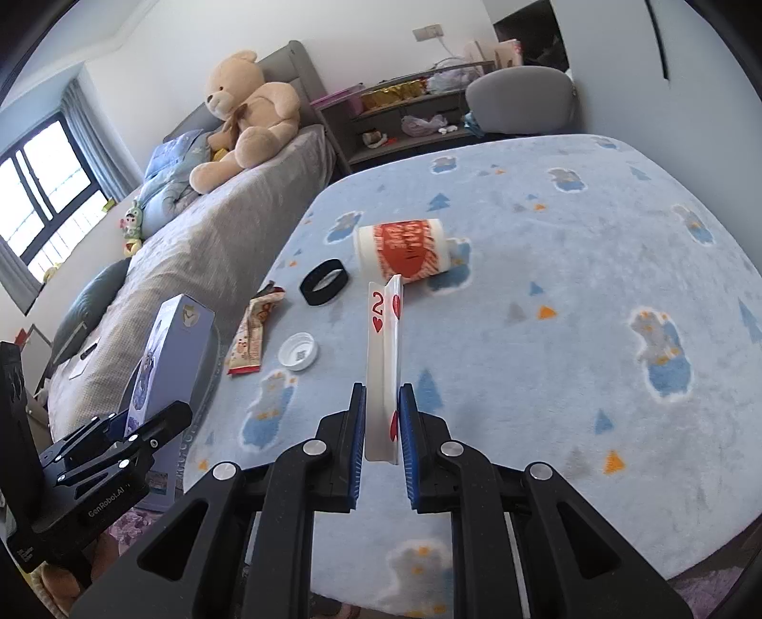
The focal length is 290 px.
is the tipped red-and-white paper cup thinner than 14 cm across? Yes
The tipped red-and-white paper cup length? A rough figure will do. 8 cm
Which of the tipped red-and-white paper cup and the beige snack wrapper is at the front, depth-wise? The tipped red-and-white paper cup
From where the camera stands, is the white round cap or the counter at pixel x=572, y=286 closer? The counter
